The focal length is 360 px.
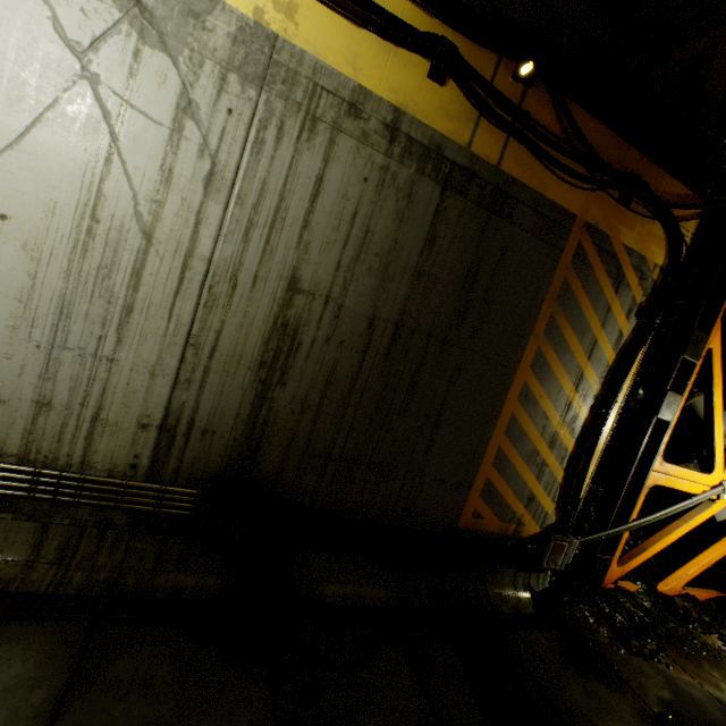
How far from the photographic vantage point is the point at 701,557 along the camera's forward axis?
7355mm

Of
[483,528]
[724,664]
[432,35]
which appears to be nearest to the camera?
[432,35]

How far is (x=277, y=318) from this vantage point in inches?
148

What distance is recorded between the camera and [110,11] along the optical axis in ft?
9.50

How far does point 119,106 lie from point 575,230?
5.07 metres

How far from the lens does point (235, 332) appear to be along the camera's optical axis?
3658 mm

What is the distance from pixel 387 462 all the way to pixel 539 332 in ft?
8.65

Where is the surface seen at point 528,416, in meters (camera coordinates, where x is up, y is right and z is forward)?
(-0.75, 2.30, 5.06)

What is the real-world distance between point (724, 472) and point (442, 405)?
253 inches

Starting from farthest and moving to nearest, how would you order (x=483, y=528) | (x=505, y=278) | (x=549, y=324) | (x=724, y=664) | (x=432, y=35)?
(x=724, y=664), (x=483, y=528), (x=549, y=324), (x=505, y=278), (x=432, y=35)

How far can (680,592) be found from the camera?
721 centimetres

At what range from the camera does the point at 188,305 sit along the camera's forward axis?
3.48 m

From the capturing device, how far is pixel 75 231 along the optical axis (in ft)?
10.2

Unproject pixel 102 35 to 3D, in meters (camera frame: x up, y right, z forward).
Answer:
(2.62, -2.09, 2.91)

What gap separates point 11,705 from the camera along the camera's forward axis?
243cm

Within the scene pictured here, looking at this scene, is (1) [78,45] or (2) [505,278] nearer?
(1) [78,45]

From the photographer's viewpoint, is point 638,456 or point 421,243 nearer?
point 421,243

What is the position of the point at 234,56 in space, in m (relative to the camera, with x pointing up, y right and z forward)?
(2.71, -1.14, 3.20)

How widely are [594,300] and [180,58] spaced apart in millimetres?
5408

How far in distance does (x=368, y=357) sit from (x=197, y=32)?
3.30m

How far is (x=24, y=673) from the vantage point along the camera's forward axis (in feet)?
8.60

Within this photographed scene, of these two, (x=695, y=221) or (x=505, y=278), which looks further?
(x=695, y=221)

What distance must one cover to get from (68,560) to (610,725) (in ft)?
19.1
